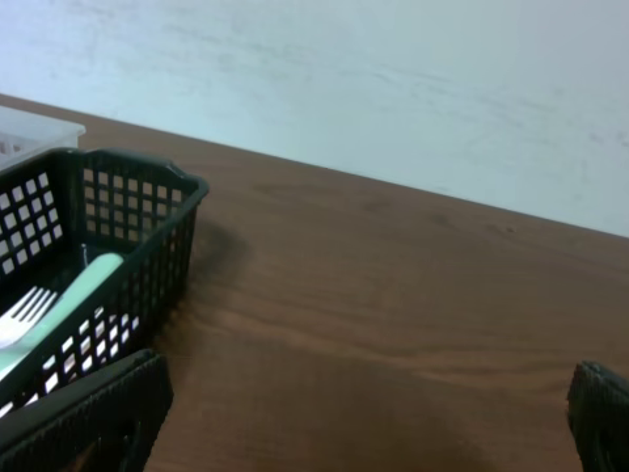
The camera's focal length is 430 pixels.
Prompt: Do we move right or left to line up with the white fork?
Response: left

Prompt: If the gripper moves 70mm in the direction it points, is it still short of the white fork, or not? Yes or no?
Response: yes

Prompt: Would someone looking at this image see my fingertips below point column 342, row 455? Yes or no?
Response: no

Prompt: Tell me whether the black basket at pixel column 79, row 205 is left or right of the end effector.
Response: left

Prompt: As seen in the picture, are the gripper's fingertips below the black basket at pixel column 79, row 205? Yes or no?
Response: yes

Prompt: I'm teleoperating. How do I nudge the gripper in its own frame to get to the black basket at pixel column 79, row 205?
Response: left 232mm, down 48mm, forward 244mm

